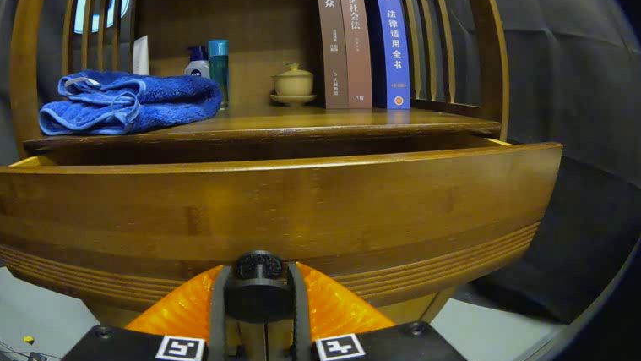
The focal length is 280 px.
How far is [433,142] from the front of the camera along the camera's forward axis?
0.263m

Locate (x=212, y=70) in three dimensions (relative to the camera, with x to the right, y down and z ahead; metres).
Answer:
(-0.179, -0.216, 0.412)

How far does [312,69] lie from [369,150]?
355 millimetres

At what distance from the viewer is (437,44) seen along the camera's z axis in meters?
0.368

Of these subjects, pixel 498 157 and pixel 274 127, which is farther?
pixel 274 127

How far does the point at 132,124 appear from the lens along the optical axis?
0.184 meters

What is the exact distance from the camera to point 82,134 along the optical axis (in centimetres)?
19.5

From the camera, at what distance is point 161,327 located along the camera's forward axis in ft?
0.247

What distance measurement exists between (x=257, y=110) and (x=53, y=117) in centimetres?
28.6

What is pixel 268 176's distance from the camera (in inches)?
5.51

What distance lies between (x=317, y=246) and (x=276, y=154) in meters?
0.105

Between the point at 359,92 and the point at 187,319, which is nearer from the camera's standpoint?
the point at 187,319

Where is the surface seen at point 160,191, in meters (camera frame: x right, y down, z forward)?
(-0.084, 0.009, 0.130)

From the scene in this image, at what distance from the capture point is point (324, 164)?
0.476 feet

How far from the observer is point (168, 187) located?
0.131 meters

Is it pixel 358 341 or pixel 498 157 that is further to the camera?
pixel 498 157

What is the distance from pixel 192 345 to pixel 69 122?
27.7 centimetres

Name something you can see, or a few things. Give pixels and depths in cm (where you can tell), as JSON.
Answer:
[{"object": "lidded cup", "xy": [293, 82], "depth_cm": 43.5}, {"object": "folded blue towel", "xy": [130, 102]}, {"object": "countertop", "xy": [306, 124], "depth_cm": 23.9}]
